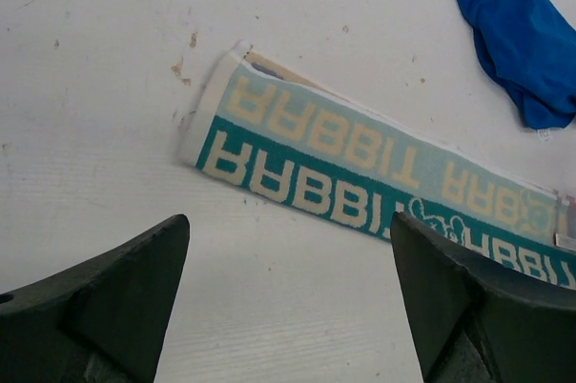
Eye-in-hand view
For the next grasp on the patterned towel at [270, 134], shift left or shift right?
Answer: left
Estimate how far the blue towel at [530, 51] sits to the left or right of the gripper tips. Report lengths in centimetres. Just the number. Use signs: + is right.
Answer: +27.9
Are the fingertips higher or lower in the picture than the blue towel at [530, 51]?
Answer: lower
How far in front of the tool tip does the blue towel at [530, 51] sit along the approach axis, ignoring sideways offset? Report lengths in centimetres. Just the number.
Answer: 31.4
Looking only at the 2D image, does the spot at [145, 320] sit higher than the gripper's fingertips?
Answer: no
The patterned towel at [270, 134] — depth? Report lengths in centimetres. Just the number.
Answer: 34.9
